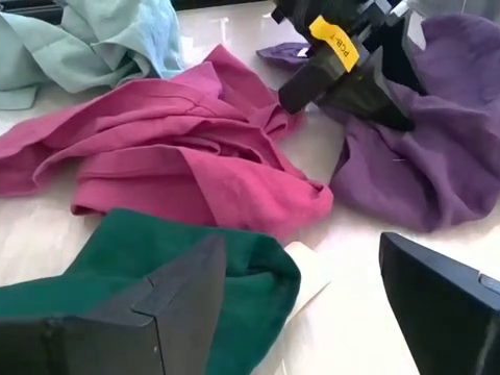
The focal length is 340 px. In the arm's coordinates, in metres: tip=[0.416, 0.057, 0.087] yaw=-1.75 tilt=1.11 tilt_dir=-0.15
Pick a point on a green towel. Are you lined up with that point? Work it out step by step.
Green towel: at (144, 265)
Going straight down, the gripper lands at: (302, 344)
Gap right in the image ≈ -0.086 m
Gap up in the image ≈ 0.036 m
Image right, in the arm's axes = (cos(yaw), sin(yaw)) = (cos(-1.75), sin(-1.75)) = (-0.178, -0.984)
Image up, in the arm's axes = (-sin(yaw), cos(yaw)) = (0.984, -0.178)
Move = gap right × image right + gap up × image up = -0.086 × (-0.178, -0.984) + 0.036 × (0.984, -0.178) = (0.051, 0.078) m
Goal = tip + move = (0.416, 0.057) + (0.051, 0.078) = (0.467, 0.135) m
Length of the move = √(0.051² + 0.078²) = 0.093 m
Lined up (within 0.02 m)? 0.093 ≥ 0.02, so no
